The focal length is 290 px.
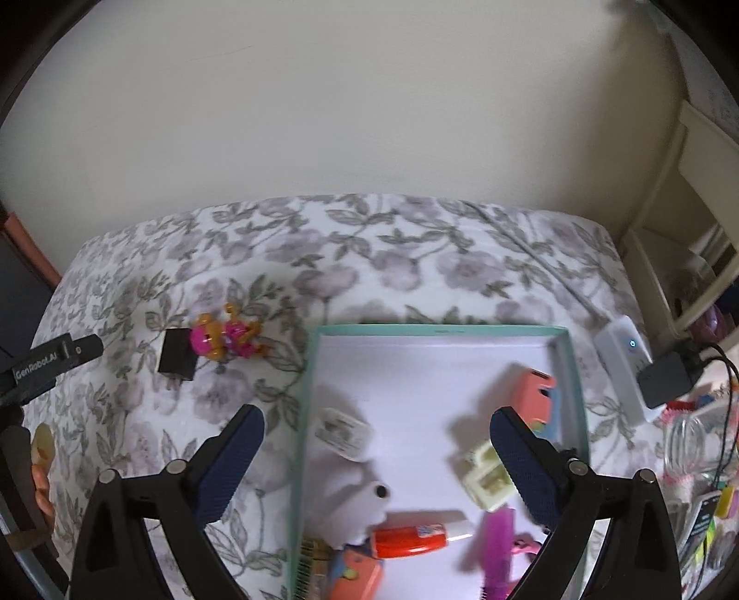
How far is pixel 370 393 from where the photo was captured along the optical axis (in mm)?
239

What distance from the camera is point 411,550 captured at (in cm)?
15.2

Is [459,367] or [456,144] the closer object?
[459,367]

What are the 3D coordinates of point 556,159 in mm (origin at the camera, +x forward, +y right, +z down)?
(292, 258, -237)

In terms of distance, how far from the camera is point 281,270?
319 mm

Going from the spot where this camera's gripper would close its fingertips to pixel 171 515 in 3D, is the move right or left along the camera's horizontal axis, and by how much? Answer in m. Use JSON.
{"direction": "left", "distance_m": 0.049}

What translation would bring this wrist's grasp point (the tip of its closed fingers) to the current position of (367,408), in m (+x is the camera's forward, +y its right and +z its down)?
(0.104, -0.007, 0.034)

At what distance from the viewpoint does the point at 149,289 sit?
335 mm

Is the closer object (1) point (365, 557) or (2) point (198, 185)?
(1) point (365, 557)

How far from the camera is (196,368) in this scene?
0.265m

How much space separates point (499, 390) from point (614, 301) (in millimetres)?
218

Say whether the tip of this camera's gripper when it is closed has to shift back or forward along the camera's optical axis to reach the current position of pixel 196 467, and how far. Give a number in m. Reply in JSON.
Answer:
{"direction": "back", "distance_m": 0.067}

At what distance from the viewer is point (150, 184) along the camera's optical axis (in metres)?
0.385

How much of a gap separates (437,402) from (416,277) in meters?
0.134

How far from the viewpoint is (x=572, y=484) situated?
2.17 inches

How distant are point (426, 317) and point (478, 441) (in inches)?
4.96

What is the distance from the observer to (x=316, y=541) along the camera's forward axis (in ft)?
0.531

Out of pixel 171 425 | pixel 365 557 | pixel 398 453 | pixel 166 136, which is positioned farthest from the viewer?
pixel 166 136

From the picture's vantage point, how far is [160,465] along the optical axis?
210mm

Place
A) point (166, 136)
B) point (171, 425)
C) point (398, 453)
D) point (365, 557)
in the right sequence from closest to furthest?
point (365, 557) < point (398, 453) < point (171, 425) < point (166, 136)

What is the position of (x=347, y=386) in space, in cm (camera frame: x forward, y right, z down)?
(24.3, -2.4, 5.3)

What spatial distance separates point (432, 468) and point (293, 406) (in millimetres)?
131

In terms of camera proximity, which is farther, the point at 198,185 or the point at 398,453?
the point at 198,185

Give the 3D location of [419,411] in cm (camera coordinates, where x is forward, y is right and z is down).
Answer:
(22.7, 3.7, 7.2)

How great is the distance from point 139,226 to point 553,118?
79.2cm

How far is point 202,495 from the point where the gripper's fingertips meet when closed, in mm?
88

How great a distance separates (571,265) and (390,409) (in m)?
0.288
